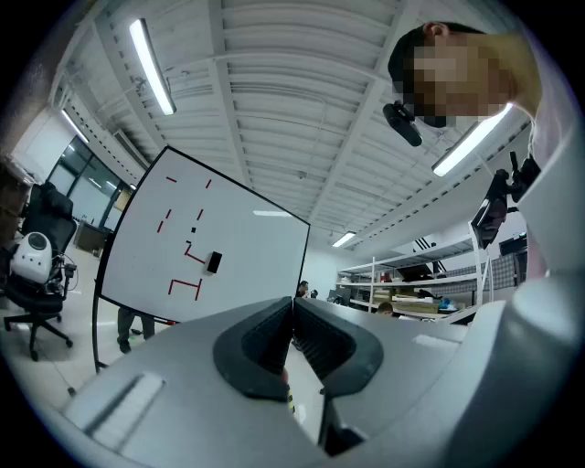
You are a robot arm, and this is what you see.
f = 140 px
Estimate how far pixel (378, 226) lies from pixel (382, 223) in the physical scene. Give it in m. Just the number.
0.136
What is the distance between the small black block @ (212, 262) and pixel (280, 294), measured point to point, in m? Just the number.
0.502
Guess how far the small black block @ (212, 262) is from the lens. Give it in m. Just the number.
0.679
